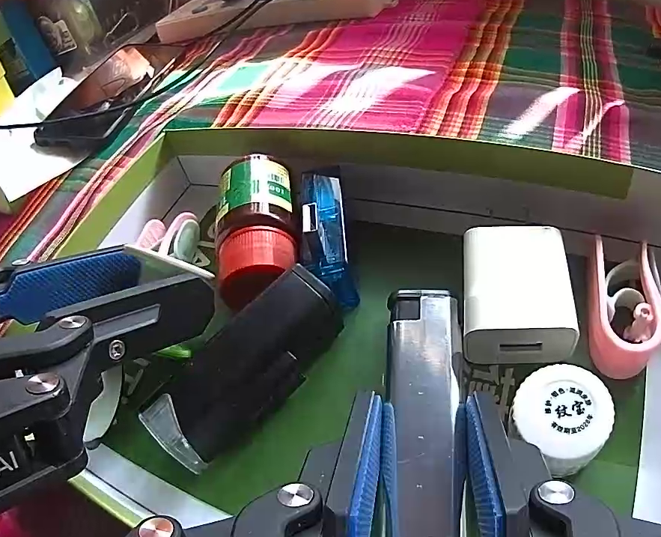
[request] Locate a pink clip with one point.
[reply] (630,303)
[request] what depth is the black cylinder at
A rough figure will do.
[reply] approximately 124 millimeters
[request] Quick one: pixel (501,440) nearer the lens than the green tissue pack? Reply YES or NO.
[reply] I don't see a green tissue pack.
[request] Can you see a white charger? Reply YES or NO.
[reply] YES
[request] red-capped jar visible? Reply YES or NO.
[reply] YES
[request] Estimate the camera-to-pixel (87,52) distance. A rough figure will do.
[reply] approximately 496 millimeters
